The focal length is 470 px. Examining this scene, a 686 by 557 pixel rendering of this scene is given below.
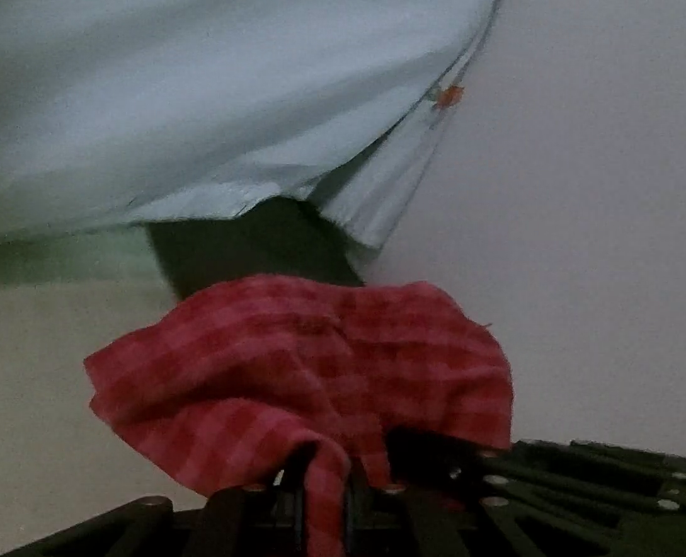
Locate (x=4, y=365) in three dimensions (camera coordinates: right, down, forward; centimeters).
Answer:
(-27.9, 6.1, 30.8)

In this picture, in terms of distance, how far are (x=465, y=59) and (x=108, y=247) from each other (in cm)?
52.1

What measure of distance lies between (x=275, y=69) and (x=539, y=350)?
41.6 cm

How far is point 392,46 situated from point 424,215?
9.26 inches

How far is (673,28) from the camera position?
0.387m

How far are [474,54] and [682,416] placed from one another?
0.518m

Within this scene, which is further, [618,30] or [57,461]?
[618,30]

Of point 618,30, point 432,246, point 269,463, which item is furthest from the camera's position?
point 432,246

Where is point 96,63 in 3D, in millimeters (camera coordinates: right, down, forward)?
(-191, -178, 308)

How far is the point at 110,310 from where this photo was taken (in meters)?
0.424

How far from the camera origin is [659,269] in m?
0.409

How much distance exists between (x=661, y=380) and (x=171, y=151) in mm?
539

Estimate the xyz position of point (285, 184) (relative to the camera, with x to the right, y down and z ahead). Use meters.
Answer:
(-0.070, -0.117, 0.575)

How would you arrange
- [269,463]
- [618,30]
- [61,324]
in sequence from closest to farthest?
[269,463] → [61,324] → [618,30]

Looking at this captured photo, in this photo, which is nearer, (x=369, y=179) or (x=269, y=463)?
(x=269, y=463)

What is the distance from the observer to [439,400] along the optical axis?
0.155 meters

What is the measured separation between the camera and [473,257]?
575mm

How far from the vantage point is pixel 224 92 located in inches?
16.37

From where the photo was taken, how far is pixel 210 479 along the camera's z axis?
0.378 feet

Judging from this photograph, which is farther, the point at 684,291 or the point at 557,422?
the point at 557,422

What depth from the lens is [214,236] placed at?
571 mm

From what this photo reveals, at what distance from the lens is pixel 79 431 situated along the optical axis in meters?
0.301

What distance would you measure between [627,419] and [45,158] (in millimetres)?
605
